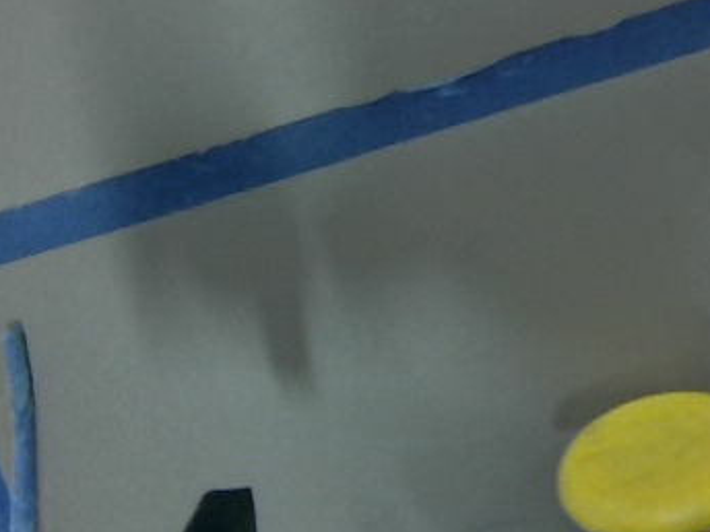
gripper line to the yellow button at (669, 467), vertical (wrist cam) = 0.003 metres up
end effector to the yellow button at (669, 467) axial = 0.008 metres
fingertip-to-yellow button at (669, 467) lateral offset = 0.023 metres right
